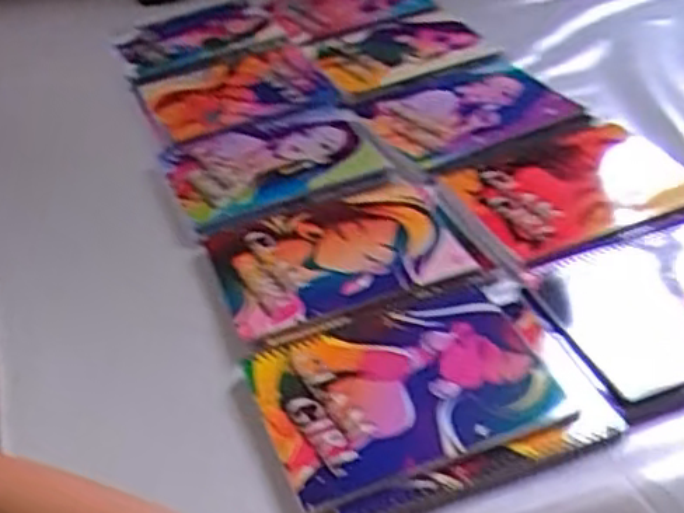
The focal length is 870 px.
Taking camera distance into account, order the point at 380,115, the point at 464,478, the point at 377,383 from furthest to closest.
the point at 380,115 > the point at 377,383 > the point at 464,478

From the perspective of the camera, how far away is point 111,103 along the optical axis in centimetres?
97.8

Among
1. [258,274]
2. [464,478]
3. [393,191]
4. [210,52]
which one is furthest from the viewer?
[210,52]

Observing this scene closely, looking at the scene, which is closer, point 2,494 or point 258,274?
point 2,494

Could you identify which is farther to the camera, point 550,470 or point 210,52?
point 210,52

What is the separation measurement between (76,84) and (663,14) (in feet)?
2.299

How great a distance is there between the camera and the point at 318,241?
747 mm

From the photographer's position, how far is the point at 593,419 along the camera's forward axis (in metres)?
0.583

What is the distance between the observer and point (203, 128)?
913 mm

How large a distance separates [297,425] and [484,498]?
0.134 m

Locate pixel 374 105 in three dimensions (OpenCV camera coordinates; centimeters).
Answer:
(3.4, -15.3, 89.0)

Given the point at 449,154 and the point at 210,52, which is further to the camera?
the point at 210,52

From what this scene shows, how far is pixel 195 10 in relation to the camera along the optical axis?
112.6 cm

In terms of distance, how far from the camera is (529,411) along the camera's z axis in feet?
1.907

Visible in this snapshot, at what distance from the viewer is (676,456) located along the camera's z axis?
0.557 metres

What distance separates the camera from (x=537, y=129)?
84.7 centimetres

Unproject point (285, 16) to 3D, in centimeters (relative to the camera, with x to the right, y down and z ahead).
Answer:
(-7.1, -30.1, 109.5)

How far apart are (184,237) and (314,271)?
147 millimetres

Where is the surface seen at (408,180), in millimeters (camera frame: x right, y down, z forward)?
(62, -71, 812)

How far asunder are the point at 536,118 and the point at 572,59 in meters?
0.164

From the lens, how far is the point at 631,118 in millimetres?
851

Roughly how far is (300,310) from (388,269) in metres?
0.084

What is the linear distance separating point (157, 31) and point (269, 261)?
46.1 centimetres
